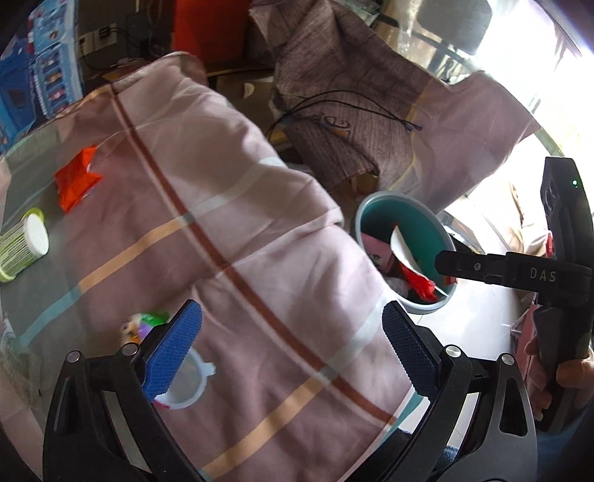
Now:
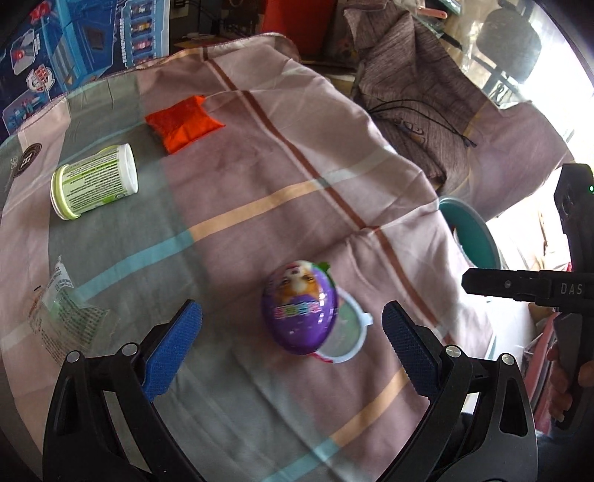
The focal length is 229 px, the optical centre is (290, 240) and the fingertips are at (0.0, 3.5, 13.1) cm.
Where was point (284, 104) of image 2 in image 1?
[164, 136]
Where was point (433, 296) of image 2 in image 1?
[315, 335]
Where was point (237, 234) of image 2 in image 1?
[109, 285]
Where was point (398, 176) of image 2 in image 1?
[278, 193]
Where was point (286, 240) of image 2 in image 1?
[145, 287]
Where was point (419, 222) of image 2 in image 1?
[292, 248]
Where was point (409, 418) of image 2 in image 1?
[287, 464]
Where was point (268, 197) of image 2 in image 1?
[134, 244]
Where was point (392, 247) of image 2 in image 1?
[249, 286]
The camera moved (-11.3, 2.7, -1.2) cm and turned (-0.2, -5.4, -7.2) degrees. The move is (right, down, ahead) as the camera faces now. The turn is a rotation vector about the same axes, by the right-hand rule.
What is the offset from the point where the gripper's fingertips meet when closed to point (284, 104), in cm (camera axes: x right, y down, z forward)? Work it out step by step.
In image 1: (164, 136)
Lens distortion: too large to triangulate
Depth by eye ~ 26.3 cm
Right of the camera ~ -0.7 cm
Down from the camera ~ -18.0 cm
Offset = (right, down, depth) - fingertips = (-0.7, -18.0, 26.3) - (0.0, 3.5, 13.1) = (-0.7, -21.5, 13.2) cm
Would the fingertips close on that exact spot? no
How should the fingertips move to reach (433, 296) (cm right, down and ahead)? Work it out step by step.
In image 1: (315, 335)
Lens distortion: too large to triangulate
Depth by eye ~ 18.7 cm
Right of the camera ~ 13.9 cm
Down from the camera ~ 5.4 cm
Offset = (right, down, depth) - fingertips = (13.9, 5.4, 18.7) - (0.0, 3.5, 13.1) = (13.9, 1.9, 5.6) cm
Would the fingertips close on that exact spot? no
